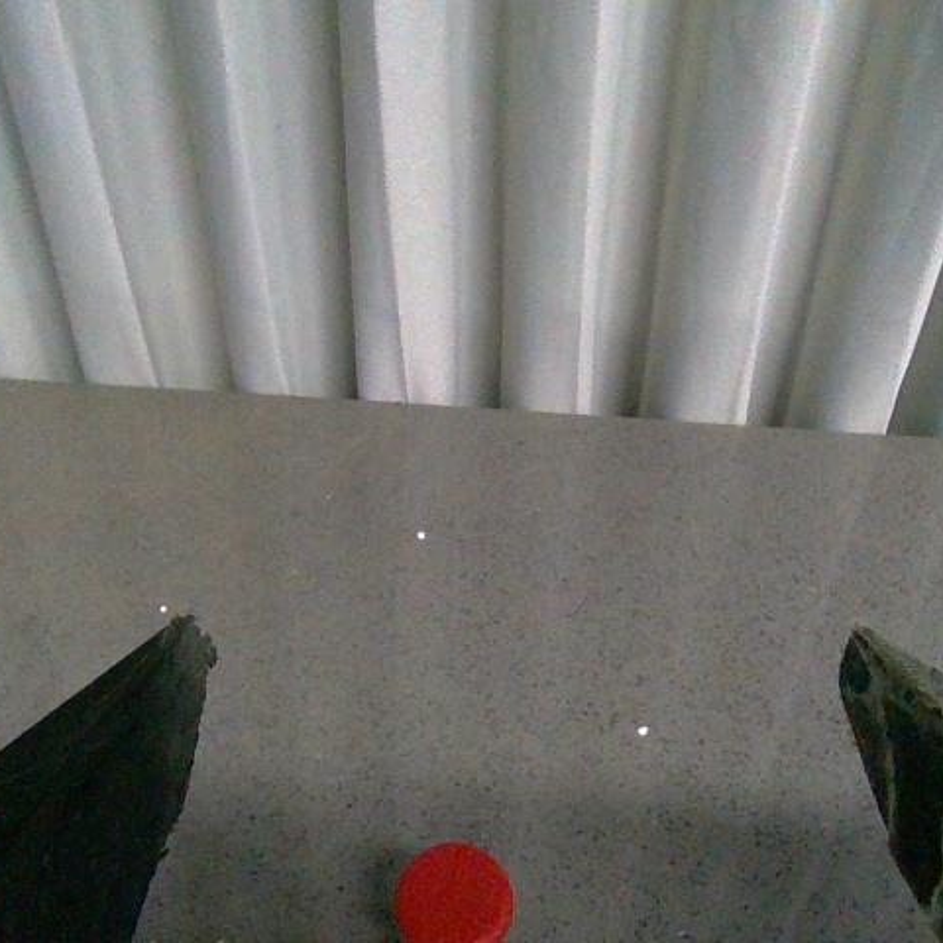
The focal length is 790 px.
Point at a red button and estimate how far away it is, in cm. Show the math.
Position in the image: (452, 896)
Endpoints: (395, 891), (513, 891)
Span in the image = 513 - 395 = 118 px
Physical span ≈ 3.7 cm
Depth = focal length * physical span / span in the image = 790 * 3.7 / 118 = 24.8 cm
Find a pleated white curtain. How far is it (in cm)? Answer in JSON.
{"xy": [468, 197], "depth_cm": 63.0}
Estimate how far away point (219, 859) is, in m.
0.333
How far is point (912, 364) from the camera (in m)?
0.662
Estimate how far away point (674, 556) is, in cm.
51.6
